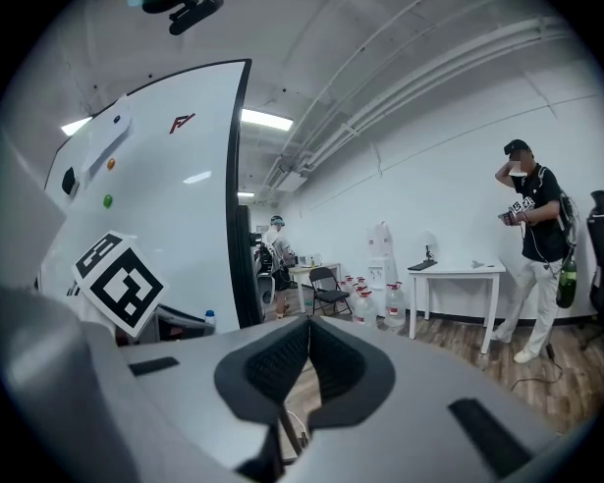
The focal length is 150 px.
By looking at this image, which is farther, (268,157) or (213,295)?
(268,157)

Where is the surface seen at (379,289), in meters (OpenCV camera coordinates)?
(1.110, 0.688, 1.917)

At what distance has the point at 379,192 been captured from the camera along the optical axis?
6.929 ft

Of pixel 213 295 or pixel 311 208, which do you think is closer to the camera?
pixel 213 295

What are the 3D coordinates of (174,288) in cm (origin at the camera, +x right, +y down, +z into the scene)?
(-23.6, 8.5, 22.0)

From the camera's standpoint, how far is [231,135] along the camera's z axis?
26.6 cm

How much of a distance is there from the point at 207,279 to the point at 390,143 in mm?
2724

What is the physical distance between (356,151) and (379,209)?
1.222m

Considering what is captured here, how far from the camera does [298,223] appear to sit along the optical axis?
4.262 meters

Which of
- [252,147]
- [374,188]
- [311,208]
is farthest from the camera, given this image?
[311,208]

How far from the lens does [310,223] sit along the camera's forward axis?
12.249 feet

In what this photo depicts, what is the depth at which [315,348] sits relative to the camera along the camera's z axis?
0.095 meters

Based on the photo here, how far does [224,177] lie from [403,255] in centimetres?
225.8

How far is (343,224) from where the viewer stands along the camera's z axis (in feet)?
9.268

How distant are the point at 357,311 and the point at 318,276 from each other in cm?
99.9

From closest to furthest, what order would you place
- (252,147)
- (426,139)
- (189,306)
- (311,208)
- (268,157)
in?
(189,306) < (426,139) < (252,147) < (268,157) < (311,208)

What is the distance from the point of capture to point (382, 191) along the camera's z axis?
206.4 centimetres

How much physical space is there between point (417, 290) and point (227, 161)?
241.4cm

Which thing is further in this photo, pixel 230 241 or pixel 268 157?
pixel 268 157

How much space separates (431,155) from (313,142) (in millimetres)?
2197

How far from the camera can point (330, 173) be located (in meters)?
3.054

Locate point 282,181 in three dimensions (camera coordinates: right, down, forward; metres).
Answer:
(-0.499, -1.511, 3.546)

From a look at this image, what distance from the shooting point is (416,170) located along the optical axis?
5.121 feet
